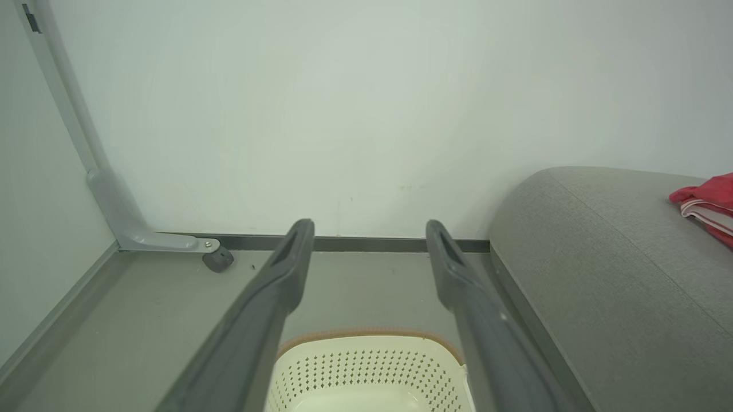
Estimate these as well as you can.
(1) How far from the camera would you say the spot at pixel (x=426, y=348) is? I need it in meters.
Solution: about 0.46 meters
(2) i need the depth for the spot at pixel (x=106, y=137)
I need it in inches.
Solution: about 21 inches
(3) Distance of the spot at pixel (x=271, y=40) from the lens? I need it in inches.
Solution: about 18 inches
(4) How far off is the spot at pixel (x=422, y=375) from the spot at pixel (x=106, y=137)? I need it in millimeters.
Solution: about 747 millimeters
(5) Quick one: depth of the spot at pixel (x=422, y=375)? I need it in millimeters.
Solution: about 483 millimeters
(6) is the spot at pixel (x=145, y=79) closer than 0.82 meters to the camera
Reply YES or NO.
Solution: YES
